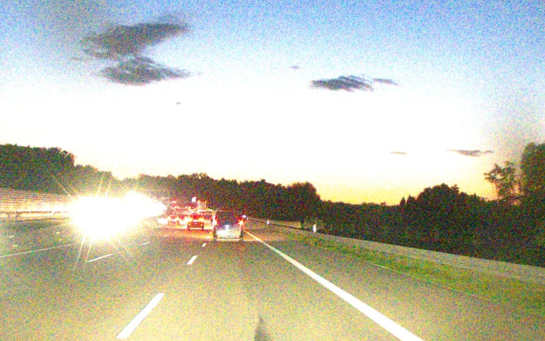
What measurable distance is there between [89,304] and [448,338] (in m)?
6.56

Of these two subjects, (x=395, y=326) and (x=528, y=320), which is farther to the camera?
(x=528, y=320)

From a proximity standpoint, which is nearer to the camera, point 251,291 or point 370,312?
point 370,312

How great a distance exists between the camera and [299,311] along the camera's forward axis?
14.3m

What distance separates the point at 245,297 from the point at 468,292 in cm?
555

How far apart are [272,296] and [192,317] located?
387 cm

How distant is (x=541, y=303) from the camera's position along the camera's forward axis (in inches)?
627

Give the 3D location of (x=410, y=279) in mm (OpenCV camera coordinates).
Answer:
(3845, 2901, 23339)

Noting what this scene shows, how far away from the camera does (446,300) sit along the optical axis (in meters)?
16.8

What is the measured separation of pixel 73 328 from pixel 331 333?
359cm

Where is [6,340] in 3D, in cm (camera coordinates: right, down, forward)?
(-333, 202, 1029)

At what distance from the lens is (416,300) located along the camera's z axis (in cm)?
1681

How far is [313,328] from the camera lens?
12.1m

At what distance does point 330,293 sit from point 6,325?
8.08 m

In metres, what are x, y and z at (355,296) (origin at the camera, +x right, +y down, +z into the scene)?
(1.72, 2.50, 17.34)

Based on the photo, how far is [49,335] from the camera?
35.2 ft

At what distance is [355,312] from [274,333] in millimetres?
3208

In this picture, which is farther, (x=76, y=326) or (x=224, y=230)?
(x=224, y=230)

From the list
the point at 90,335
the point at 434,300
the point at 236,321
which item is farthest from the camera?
the point at 434,300

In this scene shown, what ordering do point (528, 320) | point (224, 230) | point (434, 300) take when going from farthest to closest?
1. point (224, 230)
2. point (434, 300)
3. point (528, 320)

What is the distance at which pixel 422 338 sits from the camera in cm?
1127

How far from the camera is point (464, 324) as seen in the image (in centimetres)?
1294

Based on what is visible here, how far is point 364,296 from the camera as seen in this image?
17484 millimetres
